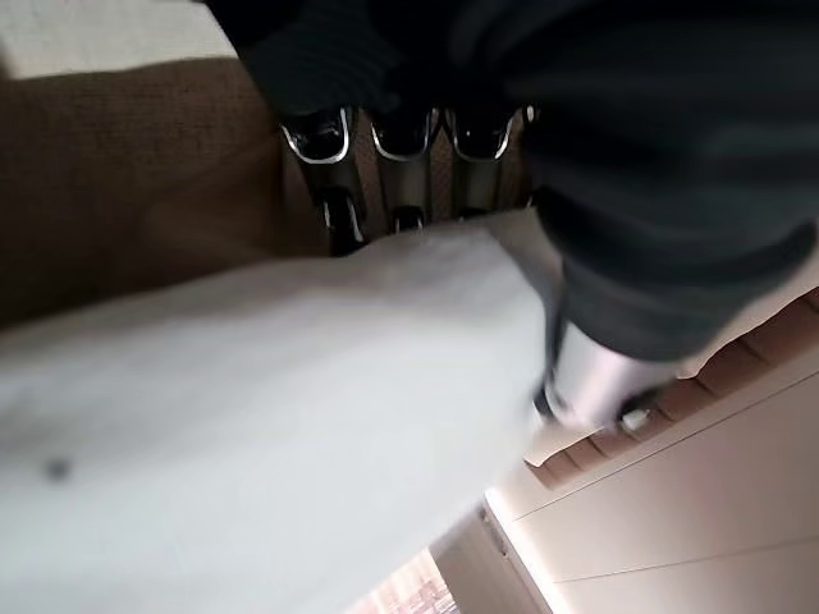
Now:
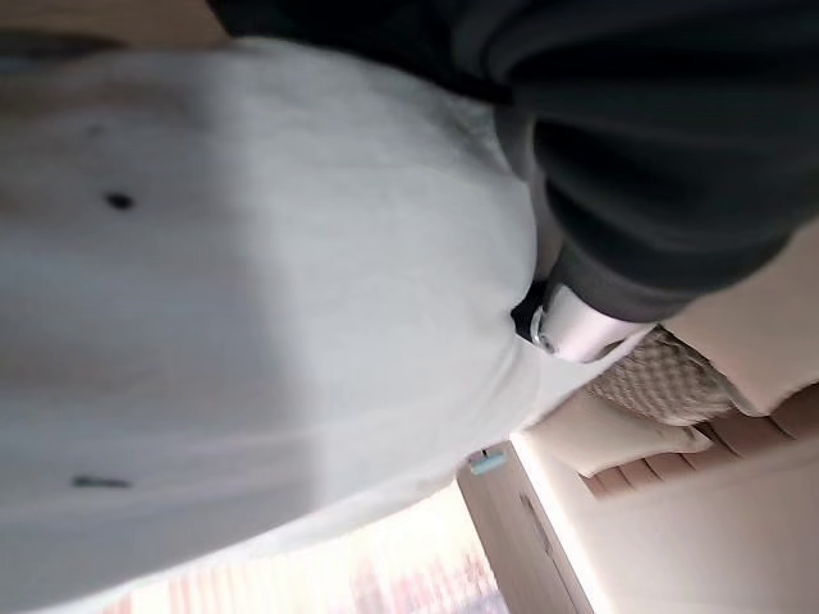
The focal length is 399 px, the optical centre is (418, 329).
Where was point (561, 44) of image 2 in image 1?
on the gripper
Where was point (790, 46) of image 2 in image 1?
on the gripper
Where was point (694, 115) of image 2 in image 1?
on the gripper
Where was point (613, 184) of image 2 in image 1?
on the gripper
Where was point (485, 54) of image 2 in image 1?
on the gripper
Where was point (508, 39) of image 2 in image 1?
on the gripper
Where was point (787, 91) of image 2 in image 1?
on the gripper
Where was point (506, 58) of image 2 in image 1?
on the gripper
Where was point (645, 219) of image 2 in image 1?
on the gripper
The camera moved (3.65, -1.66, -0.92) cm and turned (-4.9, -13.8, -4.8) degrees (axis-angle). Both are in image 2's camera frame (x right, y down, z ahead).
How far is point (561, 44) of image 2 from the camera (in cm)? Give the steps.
In image 1: it moves with the camera, so can't triangulate
Estimated depth: about 5.7 cm
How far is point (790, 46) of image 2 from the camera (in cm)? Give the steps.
In image 1: it moves with the camera, so can't triangulate
Estimated depth: about 4.7 cm
